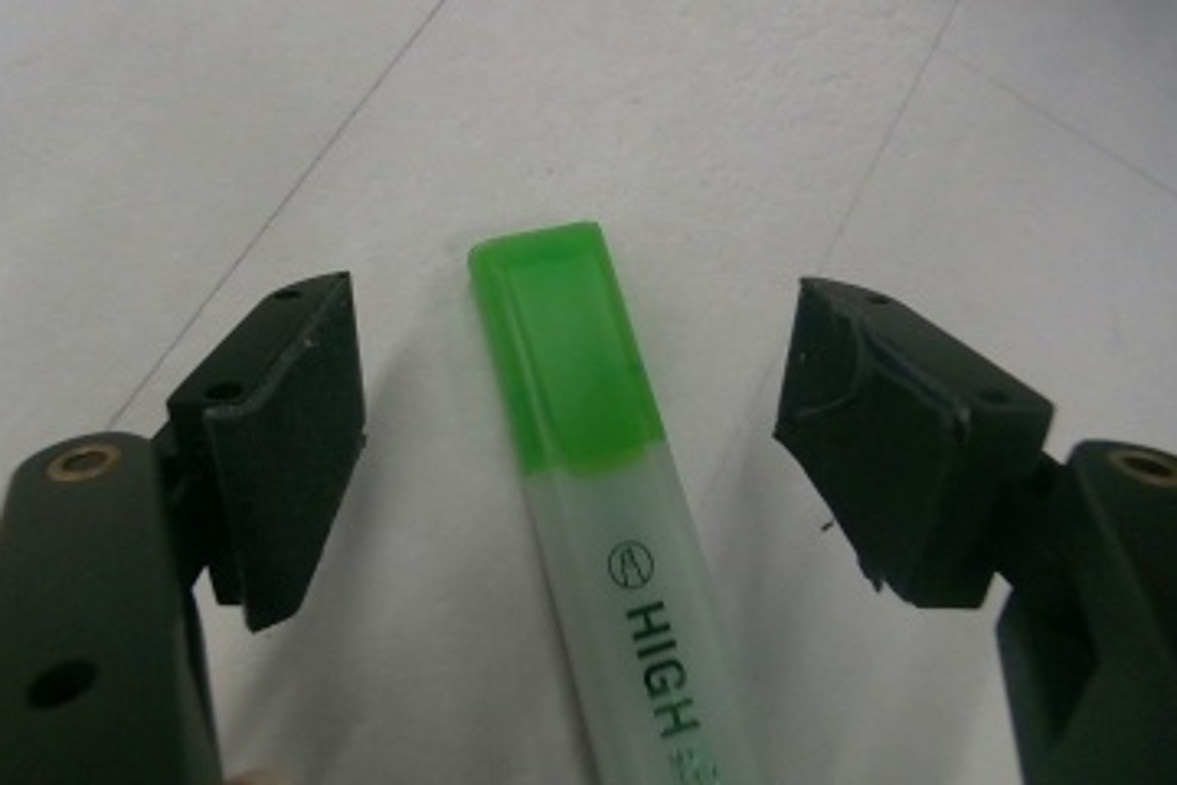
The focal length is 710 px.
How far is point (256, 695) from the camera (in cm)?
10.9
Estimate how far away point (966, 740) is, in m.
0.122
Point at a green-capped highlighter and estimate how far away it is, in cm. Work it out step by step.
Position in the image: (606, 498)
Edge pixels: (539, 534), (681, 496)
Size in the image = √((681 − 539)² + (534 − 496)²) = 147 px
True size ≈ 2.3 cm
Depth = focal length × true size / size in the image = 710 × 2.3 / 147 = 11.1 cm
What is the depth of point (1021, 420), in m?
0.073
